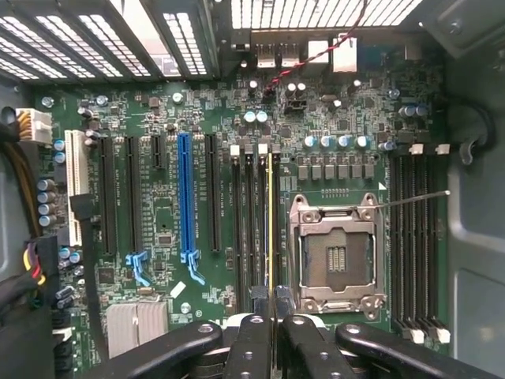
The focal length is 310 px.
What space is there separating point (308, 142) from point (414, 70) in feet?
0.35

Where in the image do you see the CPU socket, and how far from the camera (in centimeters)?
(338,256), 24.5 centimeters

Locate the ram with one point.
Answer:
(270, 221)

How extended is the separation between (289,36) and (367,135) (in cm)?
9.6

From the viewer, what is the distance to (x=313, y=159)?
0.801 ft

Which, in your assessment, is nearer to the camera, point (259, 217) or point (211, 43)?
point (211, 43)

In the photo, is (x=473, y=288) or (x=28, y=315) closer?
(x=28, y=315)

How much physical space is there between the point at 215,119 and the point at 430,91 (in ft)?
0.57

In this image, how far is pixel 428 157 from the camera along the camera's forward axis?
24.4 cm

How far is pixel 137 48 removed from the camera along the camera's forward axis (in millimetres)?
184

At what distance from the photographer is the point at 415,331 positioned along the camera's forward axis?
0.23 m

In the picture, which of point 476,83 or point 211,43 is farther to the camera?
point 476,83

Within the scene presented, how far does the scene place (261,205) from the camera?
0.24 m

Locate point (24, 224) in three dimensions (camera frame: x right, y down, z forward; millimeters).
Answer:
(-172, 24, 233)

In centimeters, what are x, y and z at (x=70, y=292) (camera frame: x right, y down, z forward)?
(-14.2, 7.7, 24.1)

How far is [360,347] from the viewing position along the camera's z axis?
0.09 meters

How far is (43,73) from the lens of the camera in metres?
0.22

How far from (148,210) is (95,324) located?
0.10 m

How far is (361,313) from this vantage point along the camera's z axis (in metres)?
0.25
